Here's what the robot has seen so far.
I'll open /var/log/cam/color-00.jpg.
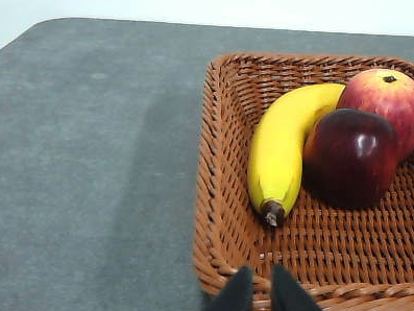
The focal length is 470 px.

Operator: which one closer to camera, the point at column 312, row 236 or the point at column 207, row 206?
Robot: the point at column 207, row 206
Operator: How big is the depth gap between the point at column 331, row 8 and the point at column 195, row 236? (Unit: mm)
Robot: 481 millimeters
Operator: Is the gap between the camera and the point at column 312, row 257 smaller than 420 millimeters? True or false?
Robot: true
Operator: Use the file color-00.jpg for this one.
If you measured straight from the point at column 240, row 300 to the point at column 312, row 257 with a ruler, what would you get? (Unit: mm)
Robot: 194 millimeters
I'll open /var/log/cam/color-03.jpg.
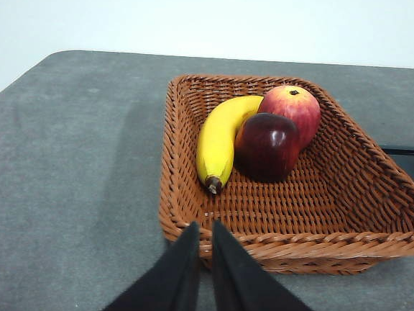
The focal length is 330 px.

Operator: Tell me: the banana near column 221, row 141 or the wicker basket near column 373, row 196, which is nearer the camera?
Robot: the wicker basket
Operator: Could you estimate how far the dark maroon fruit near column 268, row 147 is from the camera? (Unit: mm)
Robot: 305 millimeters
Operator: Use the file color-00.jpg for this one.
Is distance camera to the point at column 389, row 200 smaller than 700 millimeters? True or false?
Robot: true
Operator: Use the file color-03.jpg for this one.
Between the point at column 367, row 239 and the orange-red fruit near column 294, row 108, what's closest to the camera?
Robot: the point at column 367, row 239
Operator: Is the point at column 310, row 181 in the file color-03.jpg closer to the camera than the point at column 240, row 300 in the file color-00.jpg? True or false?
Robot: false
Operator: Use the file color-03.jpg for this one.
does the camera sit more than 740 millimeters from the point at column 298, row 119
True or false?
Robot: false
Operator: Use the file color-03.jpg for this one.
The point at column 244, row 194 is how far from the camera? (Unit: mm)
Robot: 315 millimeters
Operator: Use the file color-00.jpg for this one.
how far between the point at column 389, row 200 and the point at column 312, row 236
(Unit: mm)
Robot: 72 millimeters
